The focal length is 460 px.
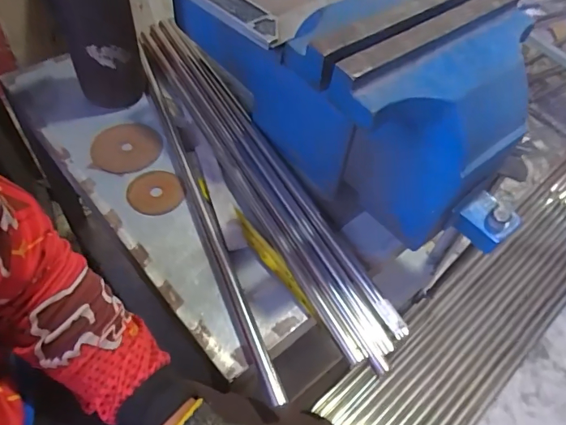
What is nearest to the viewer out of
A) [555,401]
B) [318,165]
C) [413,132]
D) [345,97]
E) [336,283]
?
[345,97]

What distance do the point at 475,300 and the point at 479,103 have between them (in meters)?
0.812

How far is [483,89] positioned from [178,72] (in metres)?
0.481

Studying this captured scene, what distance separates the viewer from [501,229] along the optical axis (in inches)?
18.33

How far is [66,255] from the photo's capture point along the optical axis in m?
0.409

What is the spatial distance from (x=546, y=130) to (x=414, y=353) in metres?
0.914

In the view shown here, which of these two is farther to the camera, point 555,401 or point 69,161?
point 555,401

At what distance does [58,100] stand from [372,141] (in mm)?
480

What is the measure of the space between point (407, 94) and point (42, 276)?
341mm

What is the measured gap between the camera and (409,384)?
977 millimetres

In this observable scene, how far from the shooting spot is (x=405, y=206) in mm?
525

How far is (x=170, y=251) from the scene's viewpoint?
55.0 cm

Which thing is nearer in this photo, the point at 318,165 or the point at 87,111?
the point at 318,165

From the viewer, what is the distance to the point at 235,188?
0.603 metres

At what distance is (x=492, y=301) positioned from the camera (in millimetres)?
1103

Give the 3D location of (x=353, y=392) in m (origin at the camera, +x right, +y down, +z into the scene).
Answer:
(0.146, 0.376, 0.953)

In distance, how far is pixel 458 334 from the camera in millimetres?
1049

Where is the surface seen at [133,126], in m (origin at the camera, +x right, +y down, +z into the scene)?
(-0.216, -0.123, 0.659)

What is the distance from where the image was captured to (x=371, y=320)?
1.625 feet

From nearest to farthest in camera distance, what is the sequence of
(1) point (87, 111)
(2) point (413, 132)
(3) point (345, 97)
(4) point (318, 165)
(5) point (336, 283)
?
(3) point (345, 97)
(2) point (413, 132)
(5) point (336, 283)
(4) point (318, 165)
(1) point (87, 111)

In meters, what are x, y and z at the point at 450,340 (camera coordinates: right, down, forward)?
(0.381, 0.291, 1.042)

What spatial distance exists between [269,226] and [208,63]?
0.309 metres

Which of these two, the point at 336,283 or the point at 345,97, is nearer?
the point at 345,97
